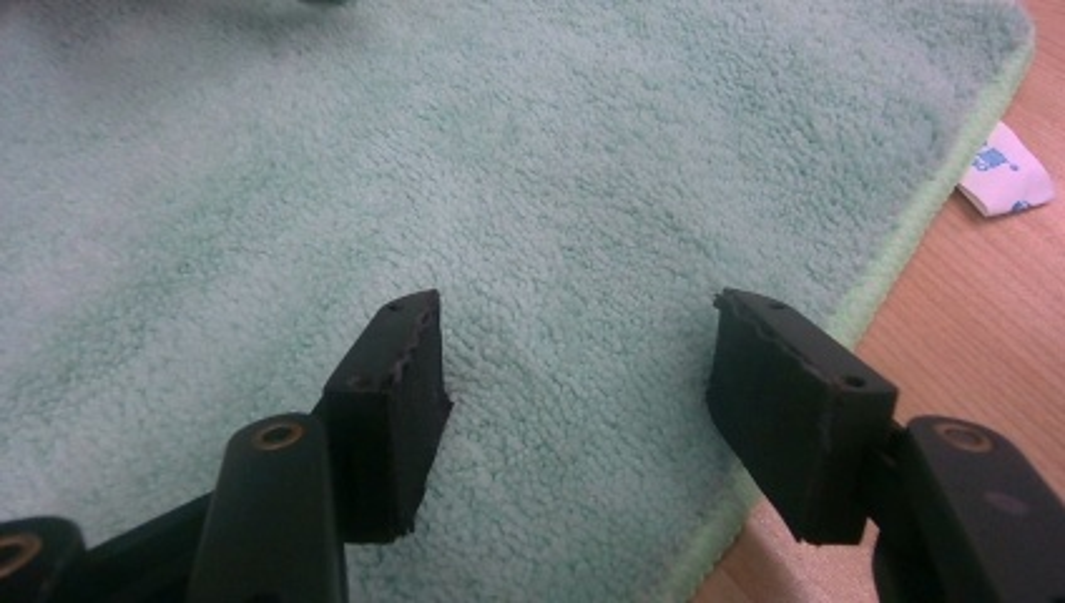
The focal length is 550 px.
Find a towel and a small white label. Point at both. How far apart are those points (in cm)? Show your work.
Towel: at (503, 152), depth: about 13.0 cm
Small white label: at (1003, 172), depth: about 13.1 cm
Gap across the image: about 12.0 cm
Depth gap = 13.1 - 13.0 = 0.1 cm
Distance = sqrt(gap across the image^2 + depth gap^2) = sqrt(12.0^2 + 0.1^2) = 12.0 cm
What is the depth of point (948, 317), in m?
0.115
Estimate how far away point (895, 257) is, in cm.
12.0
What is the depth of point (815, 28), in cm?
14.8
